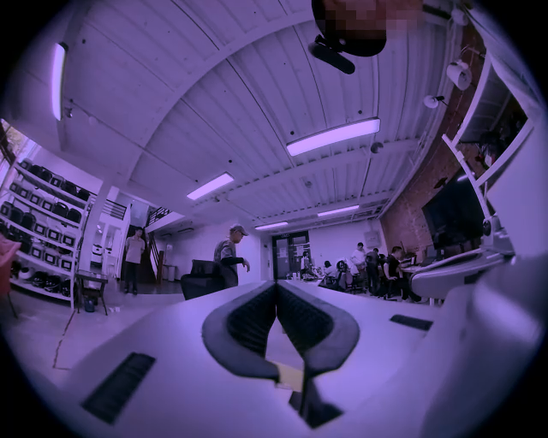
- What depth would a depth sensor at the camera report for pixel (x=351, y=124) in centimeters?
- 110 cm
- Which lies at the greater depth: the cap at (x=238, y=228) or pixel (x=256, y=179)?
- pixel (x=256, y=179)
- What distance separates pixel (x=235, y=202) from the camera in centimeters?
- 340 cm
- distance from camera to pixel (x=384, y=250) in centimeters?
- 389 cm
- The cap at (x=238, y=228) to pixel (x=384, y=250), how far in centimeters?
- 523 cm
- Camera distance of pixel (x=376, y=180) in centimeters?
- 264 cm
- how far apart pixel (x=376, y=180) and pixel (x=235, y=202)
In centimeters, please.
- 370 cm
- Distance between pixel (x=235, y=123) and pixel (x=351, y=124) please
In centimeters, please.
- 141 cm
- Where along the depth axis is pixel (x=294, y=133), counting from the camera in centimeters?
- 161 cm
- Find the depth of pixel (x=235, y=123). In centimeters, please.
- 143 cm
